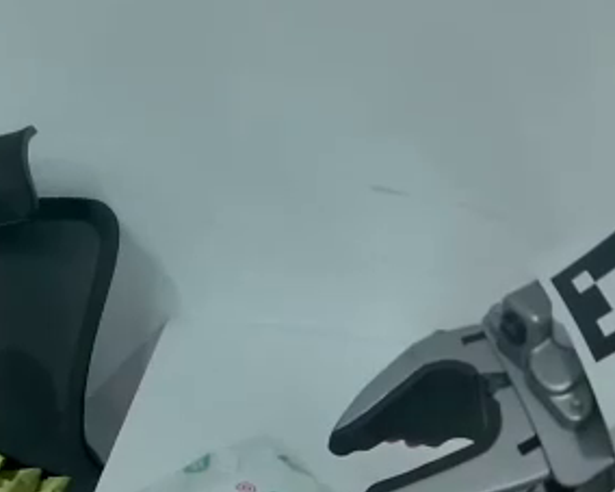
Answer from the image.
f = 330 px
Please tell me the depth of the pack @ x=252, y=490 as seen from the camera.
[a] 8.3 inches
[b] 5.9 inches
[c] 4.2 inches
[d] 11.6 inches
[a] 8.3 inches
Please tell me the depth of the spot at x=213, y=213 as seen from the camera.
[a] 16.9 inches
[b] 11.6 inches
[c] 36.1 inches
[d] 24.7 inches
[d] 24.7 inches
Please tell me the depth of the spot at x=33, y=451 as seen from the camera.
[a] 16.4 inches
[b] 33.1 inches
[a] 16.4 inches
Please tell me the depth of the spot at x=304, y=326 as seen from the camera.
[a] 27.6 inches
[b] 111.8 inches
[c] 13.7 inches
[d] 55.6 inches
[a] 27.6 inches
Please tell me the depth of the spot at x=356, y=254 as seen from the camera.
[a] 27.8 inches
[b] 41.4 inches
[a] 27.8 inches
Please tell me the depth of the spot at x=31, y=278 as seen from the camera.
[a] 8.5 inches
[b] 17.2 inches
[b] 17.2 inches
